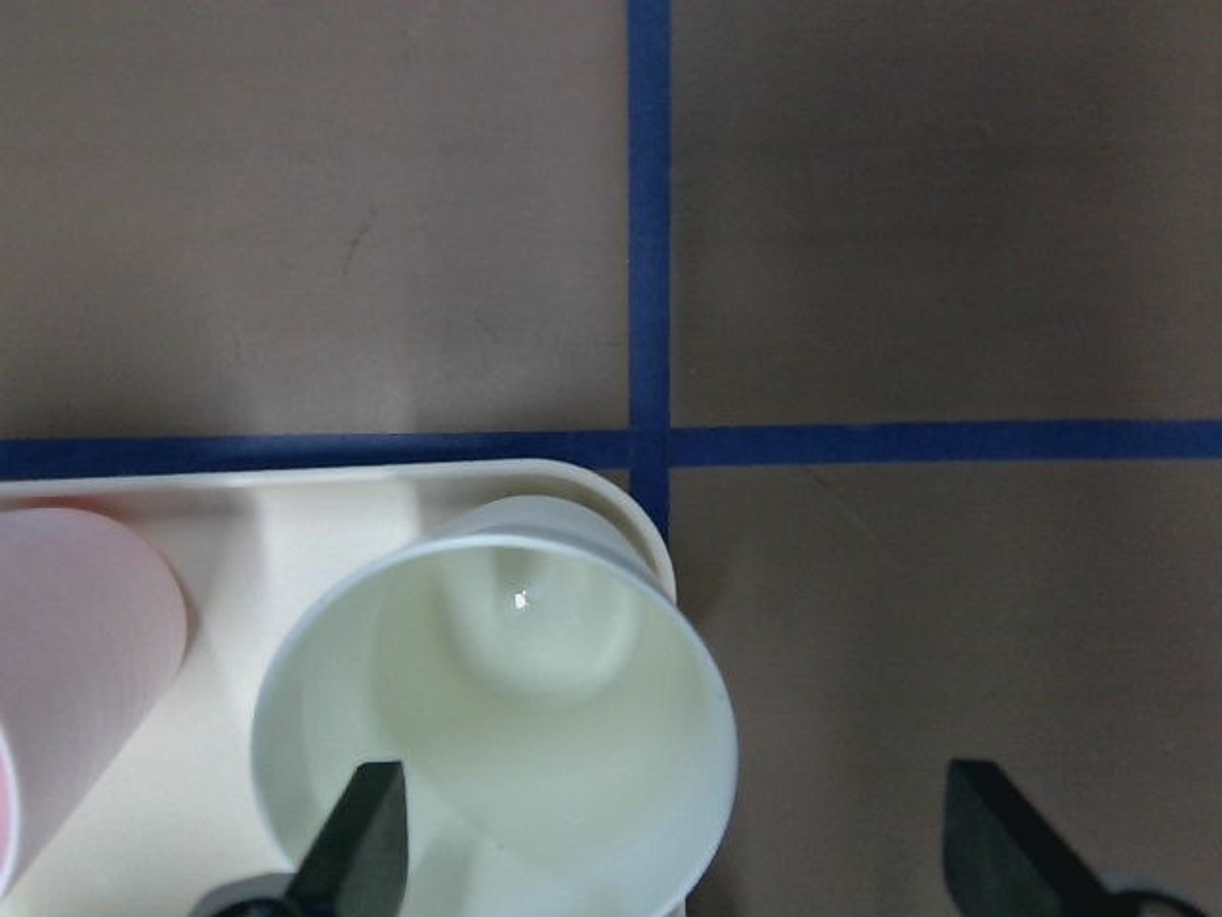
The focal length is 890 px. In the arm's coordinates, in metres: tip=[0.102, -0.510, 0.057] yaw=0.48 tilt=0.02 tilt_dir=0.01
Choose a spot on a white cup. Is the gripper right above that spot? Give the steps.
White cup: pixel (510, 658)
Where the gripper would land: (684, 779)
Error right in the image ≈ -0.038 m
Error up in the image ≈ 0.001 m
Image right, in the arm's axes = (cos(yaw), sin(yaw)) = (cos(0.48), sin(0.48)) = (0.887, 0.462)
Image up, in the arm's axes = (-sin(yaw), cos(yaw)) = (-0.462, 0.887)
Move = error right * image right + error up * image up = -0.038 * (0.887, 0.462) + 0.001 * (-0.462, 0.887) = (-0.034, -0.017) m
Goal = tip + move = (0.102, -0.510) + (-0.034, -0.017) = (0.068, -0.527) m
Length of the move = sqrt((-0.034)^2 + (-0.017)^2) = 0.038 m
Lined up (within 0.02 m)? 0.038 >= 0.02, so no
